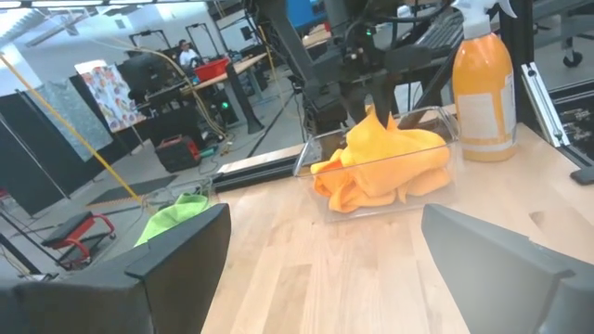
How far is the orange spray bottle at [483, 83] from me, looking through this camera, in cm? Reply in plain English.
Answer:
It's 43.4cm away.
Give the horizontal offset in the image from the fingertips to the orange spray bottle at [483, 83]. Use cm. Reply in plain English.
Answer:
Looks like 25.6cm right.
